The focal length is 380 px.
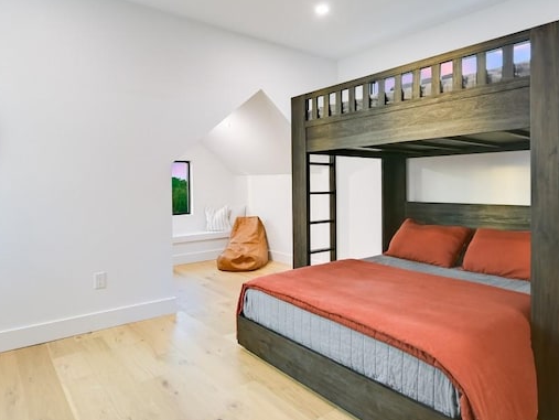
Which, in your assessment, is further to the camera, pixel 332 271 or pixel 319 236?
pixel 319 236

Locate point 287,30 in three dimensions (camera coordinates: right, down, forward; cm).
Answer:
(8, -176, 367)

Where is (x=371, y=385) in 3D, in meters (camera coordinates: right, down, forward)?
(0.42, 0.79, 1.78)

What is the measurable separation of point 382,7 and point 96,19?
91.7 inches

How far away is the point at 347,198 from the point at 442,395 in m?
3.12

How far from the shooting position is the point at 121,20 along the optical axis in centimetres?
310

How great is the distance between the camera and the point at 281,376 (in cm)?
230

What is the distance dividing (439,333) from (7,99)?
120 inches

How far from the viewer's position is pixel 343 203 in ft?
15.0

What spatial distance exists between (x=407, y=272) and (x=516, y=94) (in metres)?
1.36

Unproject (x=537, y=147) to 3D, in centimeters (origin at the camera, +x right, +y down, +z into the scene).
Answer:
(119, -29, 172)

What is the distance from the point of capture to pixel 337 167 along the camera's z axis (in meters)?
4.61

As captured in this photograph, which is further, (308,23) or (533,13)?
(308,23)

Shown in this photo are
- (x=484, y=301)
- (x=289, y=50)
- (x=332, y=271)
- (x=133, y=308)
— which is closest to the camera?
(x=484, y=301)

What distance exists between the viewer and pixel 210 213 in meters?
5.74

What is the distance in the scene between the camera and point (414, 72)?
2279 millimetres

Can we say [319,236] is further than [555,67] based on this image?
Yes

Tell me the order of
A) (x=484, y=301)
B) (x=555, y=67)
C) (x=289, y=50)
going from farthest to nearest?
(x=289, y=50) > (x=484, y=301) > (x=555, y=67)

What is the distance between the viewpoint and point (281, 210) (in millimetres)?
5326

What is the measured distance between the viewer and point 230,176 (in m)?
6.01

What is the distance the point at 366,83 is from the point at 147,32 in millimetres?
1943

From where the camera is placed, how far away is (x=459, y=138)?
7.88 ft

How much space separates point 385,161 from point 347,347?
244 centimetres
